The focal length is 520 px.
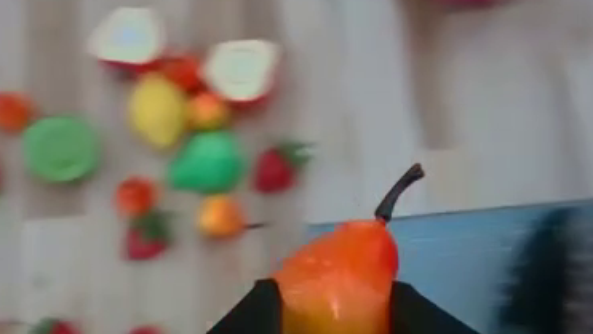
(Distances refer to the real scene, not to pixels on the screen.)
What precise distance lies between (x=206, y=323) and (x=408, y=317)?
0.316 meters

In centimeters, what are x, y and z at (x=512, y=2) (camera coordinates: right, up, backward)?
(17.9, 13.6, -44.9)

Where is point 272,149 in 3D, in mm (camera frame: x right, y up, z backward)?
(-18, 12, -386)

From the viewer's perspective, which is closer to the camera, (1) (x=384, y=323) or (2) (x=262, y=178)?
(1) (x=384, y=323)

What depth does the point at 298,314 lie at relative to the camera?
0.095 meters

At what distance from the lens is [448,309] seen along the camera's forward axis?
0.250 metres

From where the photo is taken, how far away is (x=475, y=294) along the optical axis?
0.252 meters

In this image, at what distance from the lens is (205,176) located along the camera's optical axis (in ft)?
1.266

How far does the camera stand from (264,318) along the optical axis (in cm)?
8.3

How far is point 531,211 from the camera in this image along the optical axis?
0.263 m

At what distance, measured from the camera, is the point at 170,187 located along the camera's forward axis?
0.400 meters

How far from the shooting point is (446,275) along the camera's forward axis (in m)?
0.255

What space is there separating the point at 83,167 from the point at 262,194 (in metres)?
0.133

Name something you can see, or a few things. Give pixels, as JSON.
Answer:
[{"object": "brown stem", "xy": [394, 194]}]

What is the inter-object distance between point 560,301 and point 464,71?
0.235m

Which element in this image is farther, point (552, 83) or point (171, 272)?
point (552, 83)

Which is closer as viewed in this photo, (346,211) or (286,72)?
(346,211)

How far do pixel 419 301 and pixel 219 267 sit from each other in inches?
12.21
